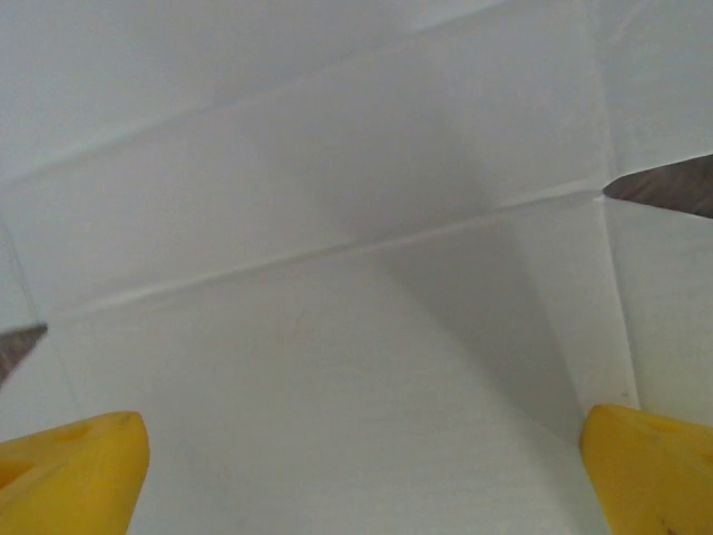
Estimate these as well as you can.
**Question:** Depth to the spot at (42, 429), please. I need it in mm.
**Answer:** 128 millimeters.

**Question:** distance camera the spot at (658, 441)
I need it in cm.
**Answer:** 7.3 centimeters.

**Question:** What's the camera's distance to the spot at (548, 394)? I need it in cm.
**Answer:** 9.6 centimeters.

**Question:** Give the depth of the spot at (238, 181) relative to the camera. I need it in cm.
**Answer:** 10.2 centimeters.

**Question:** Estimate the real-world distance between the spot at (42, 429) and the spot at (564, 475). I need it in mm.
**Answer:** 143 millimeters.

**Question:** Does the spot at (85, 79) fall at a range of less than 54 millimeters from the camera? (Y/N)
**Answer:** N.

